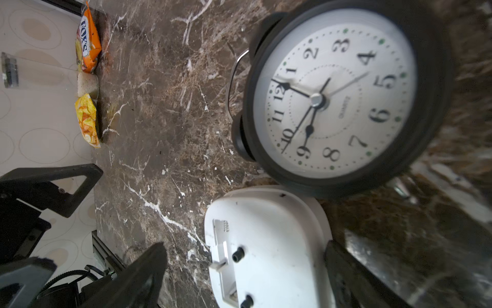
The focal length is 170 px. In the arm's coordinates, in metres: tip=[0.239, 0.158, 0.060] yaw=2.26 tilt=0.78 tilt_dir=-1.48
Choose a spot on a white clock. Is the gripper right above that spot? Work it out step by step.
White clock: at (268, 240)
Spot straight below the gripper: (259, 241)
Gap right in the picture ≈ 0.006 m
Gap up in the picture ≈ 0.003 m
Picture right, in the arm's axes = (cos(yaw), sin(yaw)) = (cos(2.26), sin(2.26)) = (-0.636, 0.772)
Picture up, in the arm's axes = (-sin(yaw), cos(yaw)) = (-0.772, -0.636)
Move = gap right × picture right + gap up × picture up = 0.006 × (-0.636, 0.772) + 0.003 × (-0.772, -0.636) = (-0.006, 0.003) m
Target = tip + move = (0.239, 0.158) + (-0.006, 0.003) = (0.233, 0.161) m
Length of the move = √((-0.006)² + 0.003²) = 0.007 m
Lined up (within 0.02 m)? 0.007 < 0.02, so yes
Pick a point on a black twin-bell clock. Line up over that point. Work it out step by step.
Black twin-bell clock: at (343, 99)
Spot straight below the gripper: (259, 241)
Gap right in the picture ≈ 0.042 m
Gap up in the picture ≈ 0.074 m
Picture right, in the arm's axes = (cos(yaw), sin(yaw)) = (cos(2.26), sin(2.26)) = (-0.636, 0.772)
Picture up, in the arm's axes = (-sin(yaw), cos(yaw)) = (-0.772, -0.636)
Move = gap right × picture right + gap up × picture up = 0.042 × (-0.636, 0.772) + 0.074 × (-0.772, -0.636) = (-0.084, -0.015) m
Target = tip + move = (0.239, 0.158) + (-0.084, -0.015) = (0.155, 0.143) m
Length of the move = √((-0.084)² + (-0.015)²) = 0.085 m
Lined up to begin with (within 0.02 m)? 0.085 ≥ 0.02, so no
